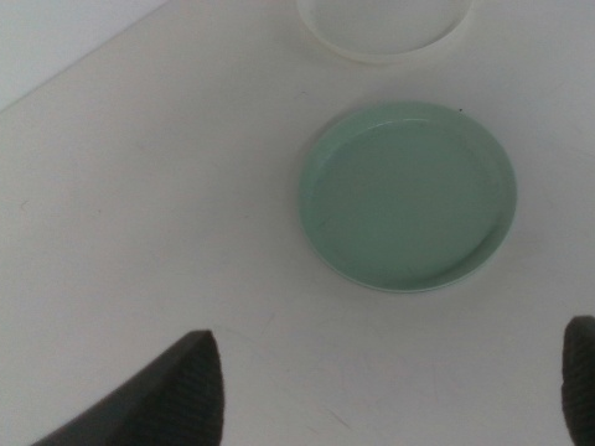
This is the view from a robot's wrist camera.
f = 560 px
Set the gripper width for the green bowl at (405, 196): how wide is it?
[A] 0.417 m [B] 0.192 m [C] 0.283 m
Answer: [B]
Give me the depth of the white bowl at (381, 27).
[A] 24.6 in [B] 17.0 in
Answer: [A]
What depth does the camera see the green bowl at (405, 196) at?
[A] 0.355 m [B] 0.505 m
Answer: [B]
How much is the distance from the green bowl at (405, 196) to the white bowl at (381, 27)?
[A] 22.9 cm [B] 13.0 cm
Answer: [A]
